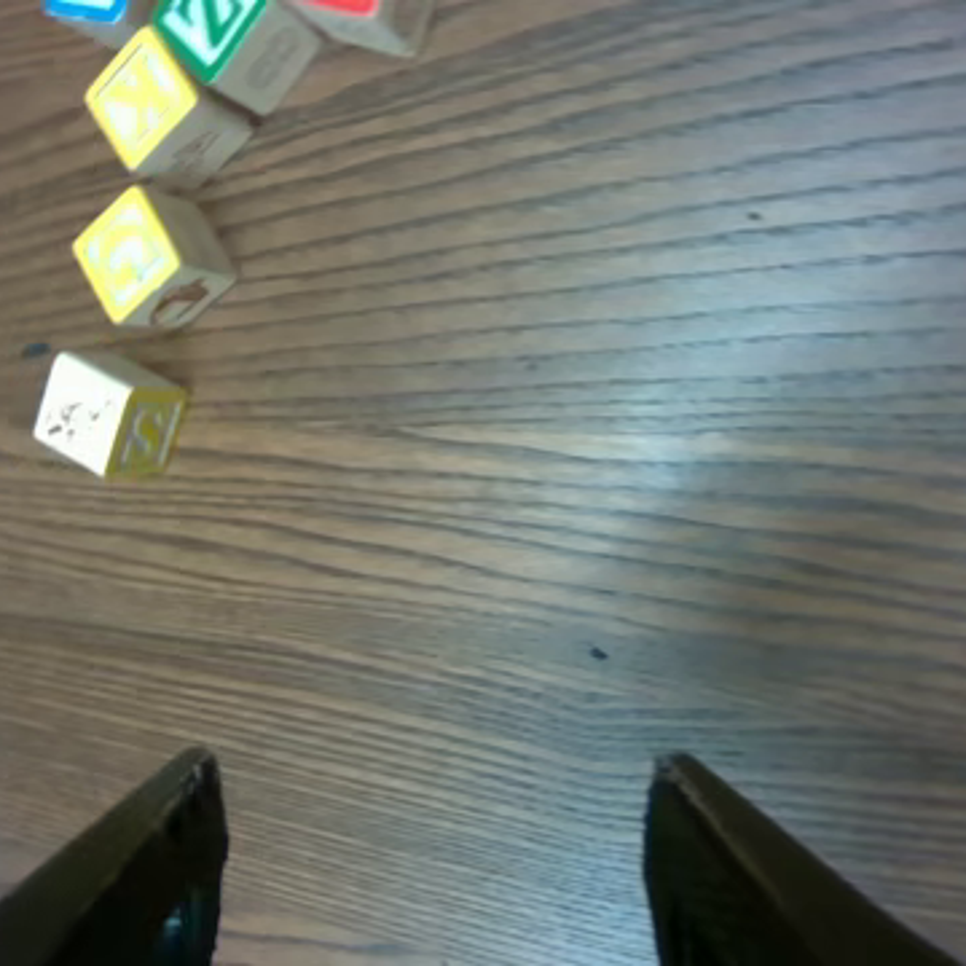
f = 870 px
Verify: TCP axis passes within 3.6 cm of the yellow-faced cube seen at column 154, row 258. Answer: No.
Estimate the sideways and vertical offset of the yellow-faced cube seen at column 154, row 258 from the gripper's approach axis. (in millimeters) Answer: Left: 80 mm; up: 25 mm.
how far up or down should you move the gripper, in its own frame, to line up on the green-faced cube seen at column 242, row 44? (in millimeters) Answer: Up: 81 mm.
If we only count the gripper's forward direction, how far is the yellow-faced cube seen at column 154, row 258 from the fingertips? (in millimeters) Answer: 181 mm.
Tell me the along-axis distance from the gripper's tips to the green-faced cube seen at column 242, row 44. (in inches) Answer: 7.5 in.
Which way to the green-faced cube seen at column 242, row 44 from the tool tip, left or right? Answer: Left.
